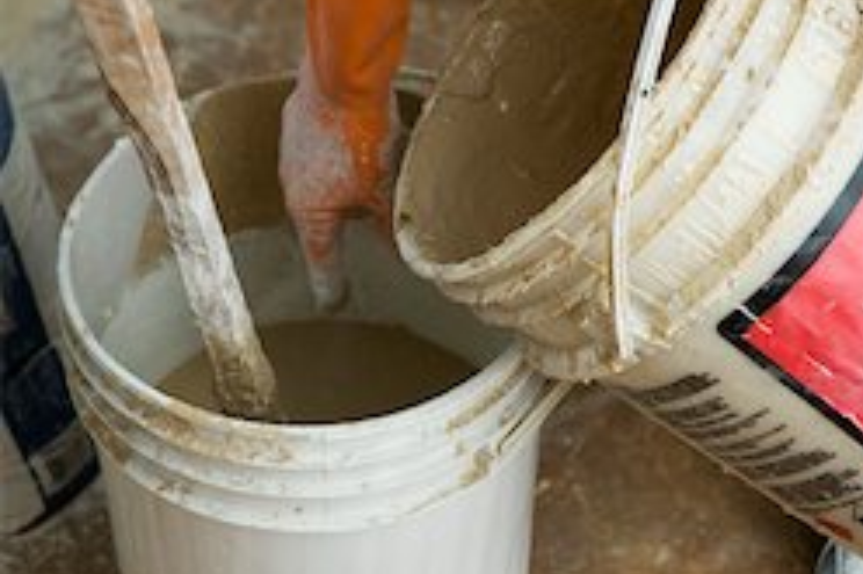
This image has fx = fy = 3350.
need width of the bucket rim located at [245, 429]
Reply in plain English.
Probably around 0.29 m.

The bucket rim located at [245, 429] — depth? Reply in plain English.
It's 1.99 m away.

